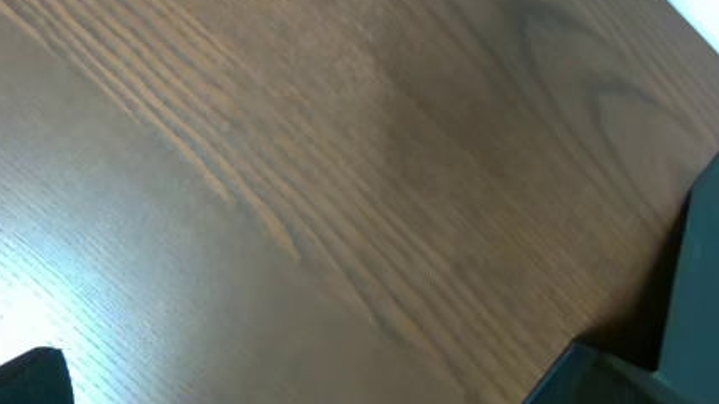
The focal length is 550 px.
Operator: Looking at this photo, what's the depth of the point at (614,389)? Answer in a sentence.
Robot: The estimated depth of the point at (614,389) from the camera is 3.4 inches.
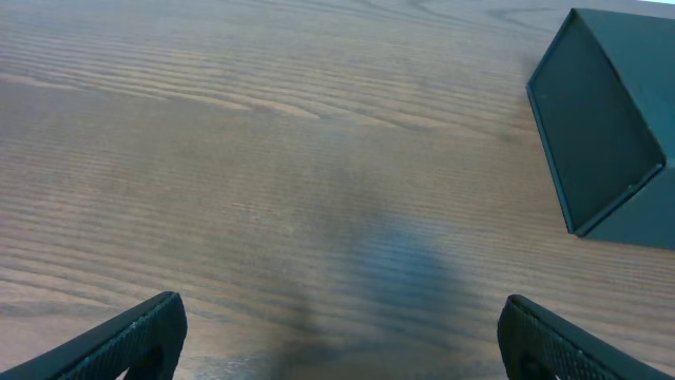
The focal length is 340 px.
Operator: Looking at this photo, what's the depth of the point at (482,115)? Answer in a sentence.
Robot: The estimated depth of the point at (482,115) from the camera is 12.7 inches.
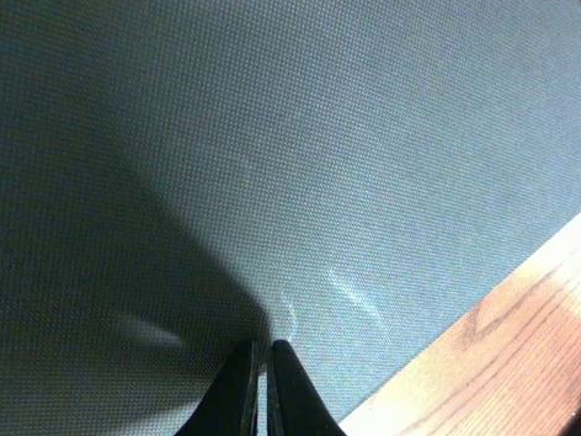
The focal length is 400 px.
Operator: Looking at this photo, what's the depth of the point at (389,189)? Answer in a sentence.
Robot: The estimated depth of the point at (389,189) from the camera is 4.3 inches.
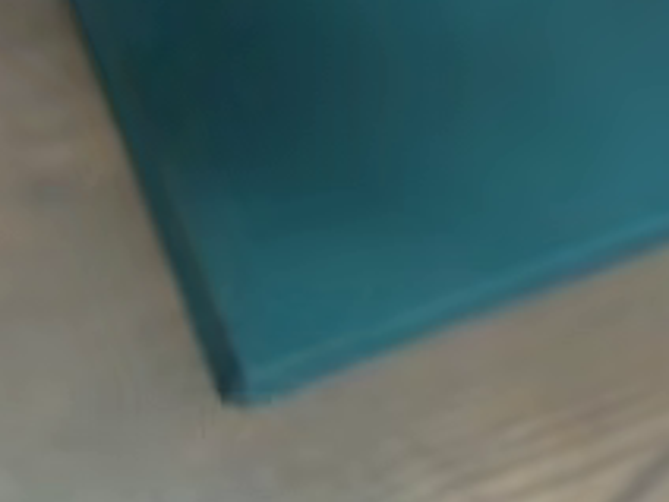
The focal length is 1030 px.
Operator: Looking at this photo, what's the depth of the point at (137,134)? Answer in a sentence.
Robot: The estimated depth of the point at (137,134) from the camera is 12.4 inches.
